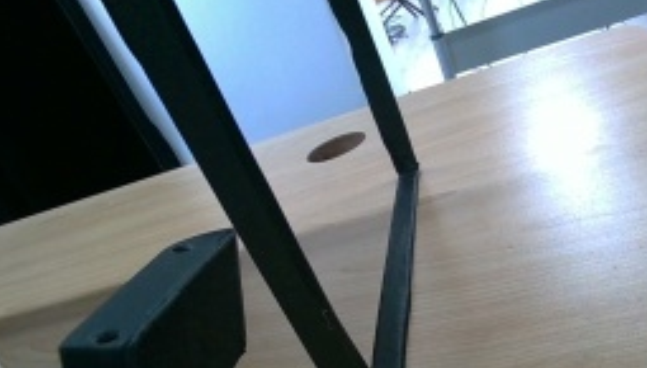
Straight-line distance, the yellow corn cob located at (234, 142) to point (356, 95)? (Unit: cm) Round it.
I can't spot any yellow corn cob.

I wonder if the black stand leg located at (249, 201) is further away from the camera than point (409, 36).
No.

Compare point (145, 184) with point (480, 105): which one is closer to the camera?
point (480, 105)

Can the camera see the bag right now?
No.

